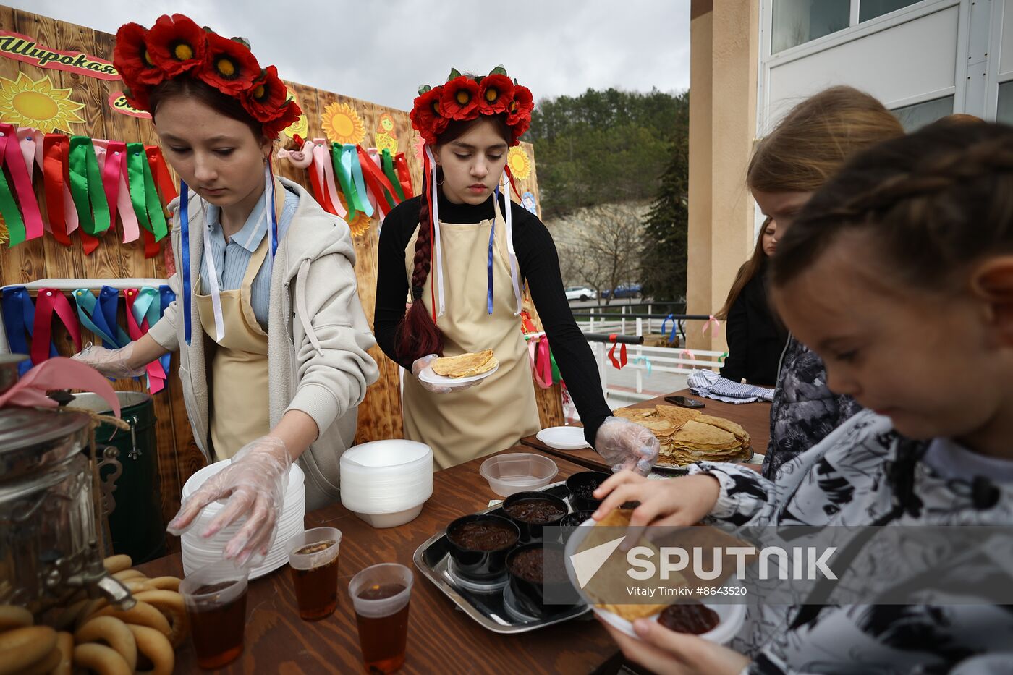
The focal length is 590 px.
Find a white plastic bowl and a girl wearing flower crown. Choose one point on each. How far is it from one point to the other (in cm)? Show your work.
White plastic bowl: at (619, 623), depth ~ 52.9 cm
Girl wearing flower crown: at (247, 282), depth ~ 96.7 cm
Difference across the image ~ 62.7 cm
Depth difference = 96.7 - 52.9 = 43.8 cm
Straight-line distance = sqrt(difference across the image**2 + depth difference**2) = sqrt(62.7**2 + 43.8**2) = 76.5 cm
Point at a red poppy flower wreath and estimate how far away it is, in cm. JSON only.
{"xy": [202, 65], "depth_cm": 81.7}
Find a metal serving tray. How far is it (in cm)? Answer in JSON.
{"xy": [489, 600], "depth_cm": 67.9}
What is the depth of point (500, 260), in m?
1.25
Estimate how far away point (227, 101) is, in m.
0.85
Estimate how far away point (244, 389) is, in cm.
102.4
